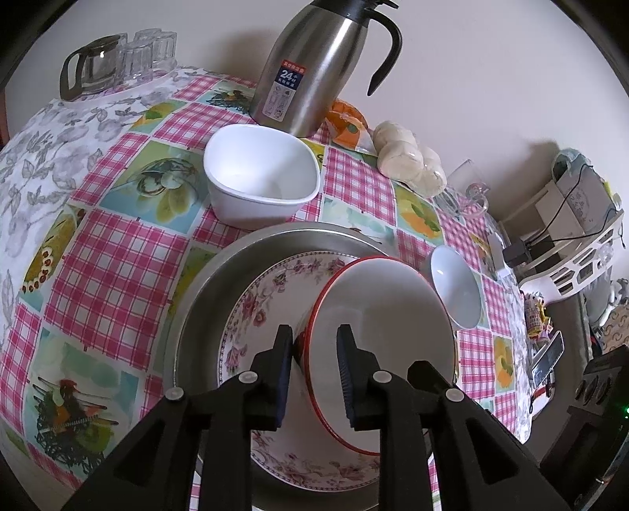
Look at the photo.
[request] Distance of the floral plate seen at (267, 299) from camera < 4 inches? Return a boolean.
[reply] false
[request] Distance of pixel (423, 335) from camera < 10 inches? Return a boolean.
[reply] true
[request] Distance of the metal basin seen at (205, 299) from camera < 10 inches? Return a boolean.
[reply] true
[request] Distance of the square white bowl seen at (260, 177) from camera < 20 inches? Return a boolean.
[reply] true
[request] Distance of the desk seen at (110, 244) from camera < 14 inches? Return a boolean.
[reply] true
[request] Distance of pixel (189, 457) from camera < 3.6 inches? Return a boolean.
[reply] true
